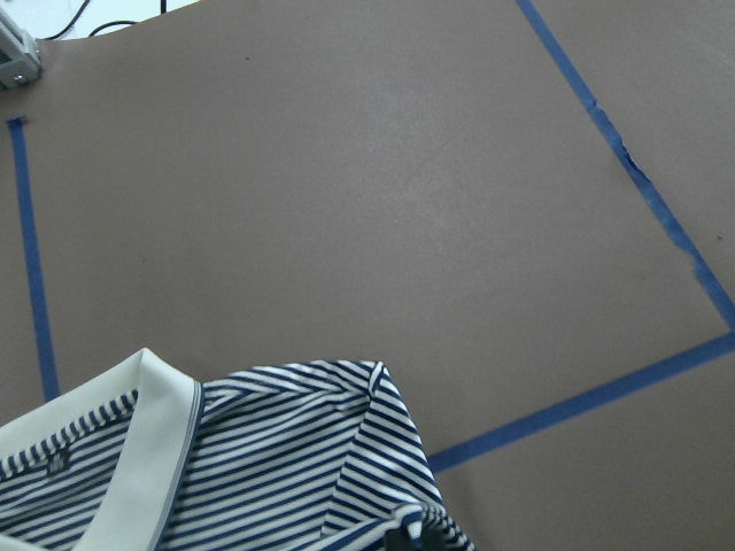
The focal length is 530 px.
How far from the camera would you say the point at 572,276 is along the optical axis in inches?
12.94

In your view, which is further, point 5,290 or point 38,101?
point 38,101

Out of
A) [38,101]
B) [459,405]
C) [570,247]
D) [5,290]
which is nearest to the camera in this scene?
[459,405]

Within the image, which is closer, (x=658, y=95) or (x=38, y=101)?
(x=658, y=95)

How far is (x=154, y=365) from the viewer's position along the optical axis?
0.315m

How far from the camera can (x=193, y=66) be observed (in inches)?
16.49

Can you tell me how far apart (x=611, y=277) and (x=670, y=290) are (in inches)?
1.34

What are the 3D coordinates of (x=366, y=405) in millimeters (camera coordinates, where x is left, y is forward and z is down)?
(1, 305, 76)

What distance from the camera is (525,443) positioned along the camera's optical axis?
0.295 m

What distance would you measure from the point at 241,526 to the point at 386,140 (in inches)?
10.33

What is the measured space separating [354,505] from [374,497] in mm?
13

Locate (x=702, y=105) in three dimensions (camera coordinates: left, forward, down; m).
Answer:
(-0.230, 0.365, -0.116)

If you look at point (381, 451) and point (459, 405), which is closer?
point (381, 451)

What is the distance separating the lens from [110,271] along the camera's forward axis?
0.359 m

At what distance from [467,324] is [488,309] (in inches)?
0.63

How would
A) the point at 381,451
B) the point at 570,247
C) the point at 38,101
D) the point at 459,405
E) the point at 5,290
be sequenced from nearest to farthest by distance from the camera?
1. the point at 381,451
2. the point at 459,405
3. the point at 570,247
4. the point at 5,290
5. the point at 38,101

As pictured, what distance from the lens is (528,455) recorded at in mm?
293

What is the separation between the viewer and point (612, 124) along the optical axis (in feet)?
1.200

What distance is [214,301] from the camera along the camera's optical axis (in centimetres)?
34.6

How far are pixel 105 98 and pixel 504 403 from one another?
37.1 cm

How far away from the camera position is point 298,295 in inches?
13.44

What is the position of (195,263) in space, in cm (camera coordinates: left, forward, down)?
(11.6, 35.6, -0.7)

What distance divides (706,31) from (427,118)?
0.216 m
